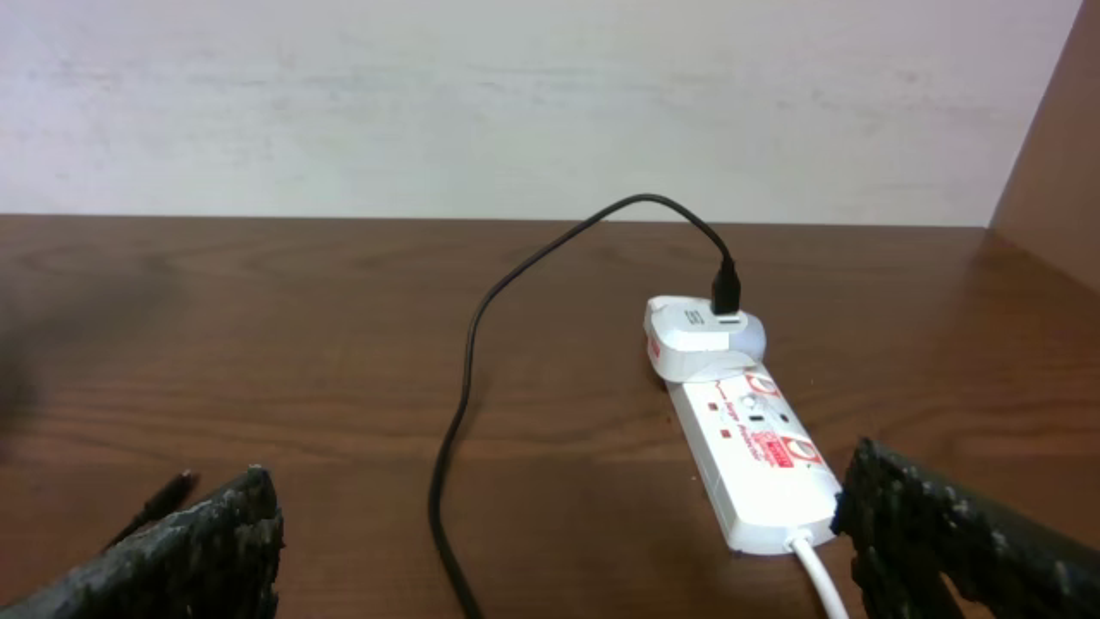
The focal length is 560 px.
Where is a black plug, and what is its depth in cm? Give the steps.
Pixel: (727, 284)
Opposite edges: (726, 258), (726, 313)
Span in pixels = 313 - 258 = 55 px
True span ≈ 3.4 cm
Depth = focal length × true span / span in pixels = 560 × 3.4 / 55 = 34.6 cm
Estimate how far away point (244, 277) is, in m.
0.493
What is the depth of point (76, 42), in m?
0.511
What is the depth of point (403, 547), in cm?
27.0
